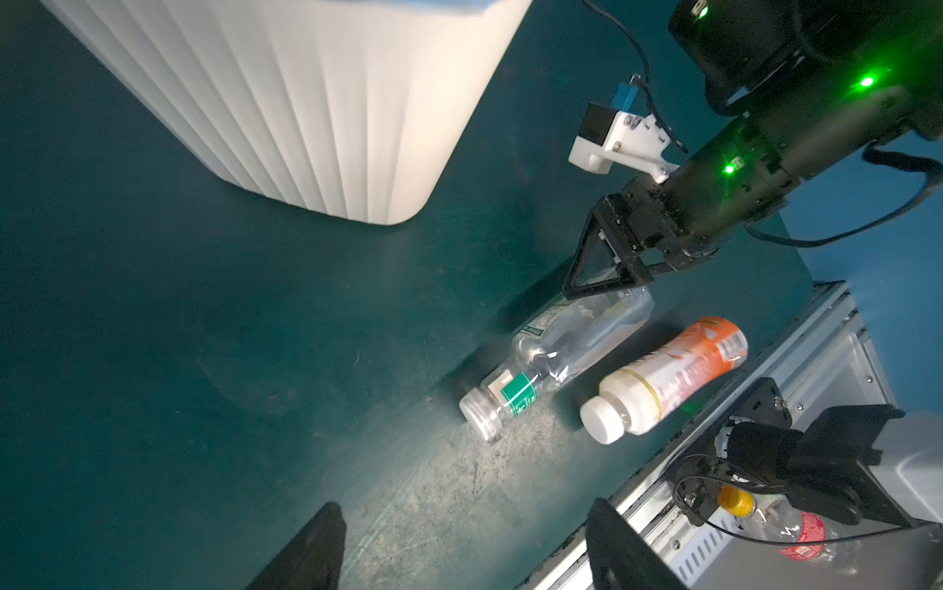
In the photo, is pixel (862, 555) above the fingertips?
No.
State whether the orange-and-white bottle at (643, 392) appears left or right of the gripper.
Right.
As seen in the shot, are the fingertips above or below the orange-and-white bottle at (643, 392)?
Below.
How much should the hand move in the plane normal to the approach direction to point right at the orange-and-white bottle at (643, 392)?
15.7 centimetres to the right; 10.5 centimetres down.
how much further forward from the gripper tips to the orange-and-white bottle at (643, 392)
16.7 centimetres.
